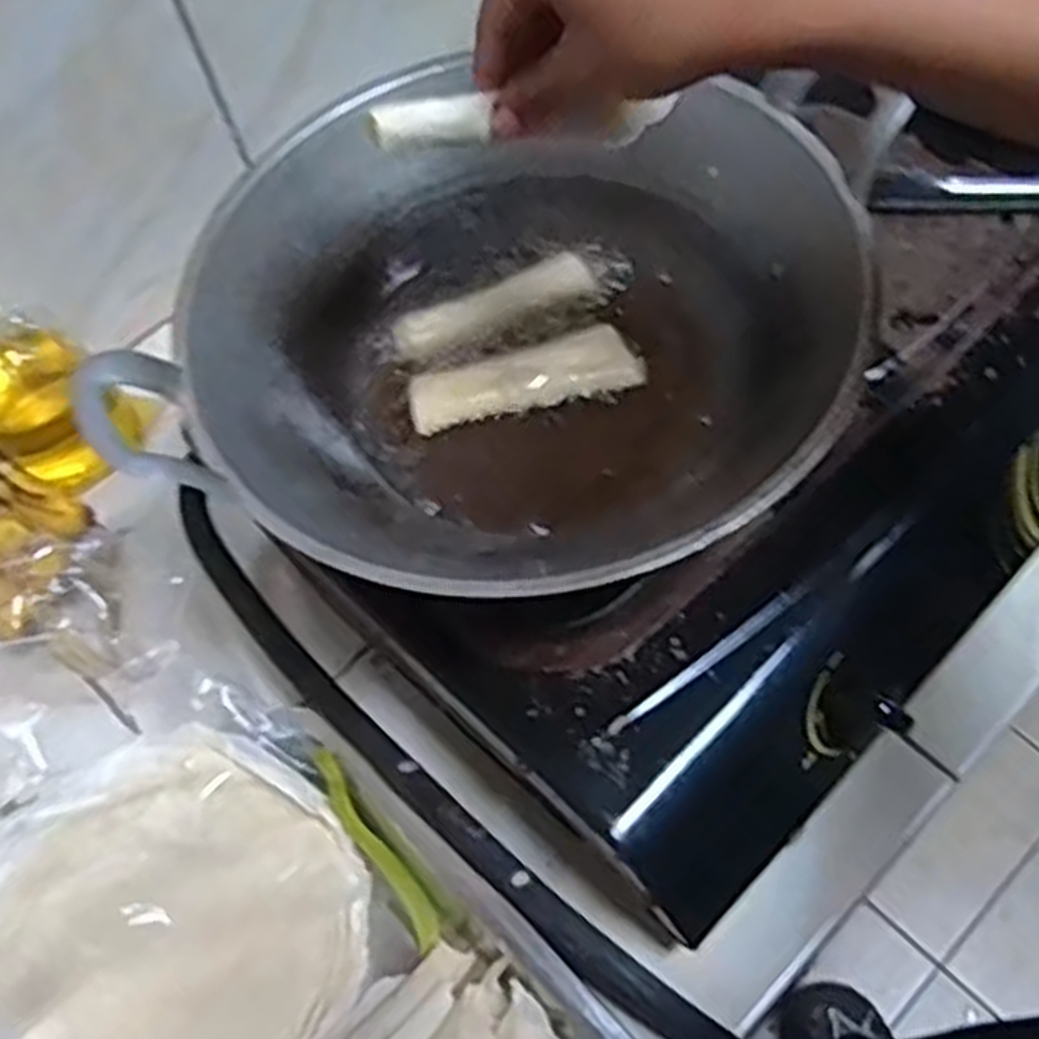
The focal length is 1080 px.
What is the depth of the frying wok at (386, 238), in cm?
49.7
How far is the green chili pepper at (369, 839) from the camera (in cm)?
56.9
